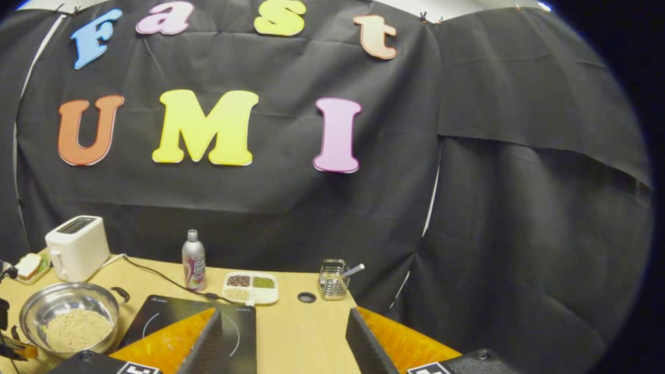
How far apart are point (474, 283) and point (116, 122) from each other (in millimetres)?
1404

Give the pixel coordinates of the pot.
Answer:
[70, 313]

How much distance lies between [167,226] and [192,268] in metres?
0.302

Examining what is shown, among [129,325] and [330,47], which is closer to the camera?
[129,325]

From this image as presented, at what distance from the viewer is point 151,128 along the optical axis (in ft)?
2.235

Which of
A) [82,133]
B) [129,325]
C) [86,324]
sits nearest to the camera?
[86,324]

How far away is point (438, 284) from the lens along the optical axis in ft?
2.703

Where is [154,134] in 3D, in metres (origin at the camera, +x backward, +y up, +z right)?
(-0.688, 0.232, -0.593)

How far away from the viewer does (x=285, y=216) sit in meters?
0.864

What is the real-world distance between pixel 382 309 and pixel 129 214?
1185mm

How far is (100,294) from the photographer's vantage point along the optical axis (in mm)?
321

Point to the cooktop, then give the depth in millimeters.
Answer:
(225,366), 298 millimeters

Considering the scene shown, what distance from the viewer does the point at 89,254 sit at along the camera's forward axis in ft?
1.486

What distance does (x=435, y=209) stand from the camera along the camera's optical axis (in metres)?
0.946

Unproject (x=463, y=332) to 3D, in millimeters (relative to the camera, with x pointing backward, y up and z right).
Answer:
(-626, -521, 488)

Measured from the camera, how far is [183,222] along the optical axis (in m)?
0.761

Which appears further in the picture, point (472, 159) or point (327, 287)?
point (472, 159)

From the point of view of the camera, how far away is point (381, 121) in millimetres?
908

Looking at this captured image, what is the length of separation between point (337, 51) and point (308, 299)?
0.993 metres
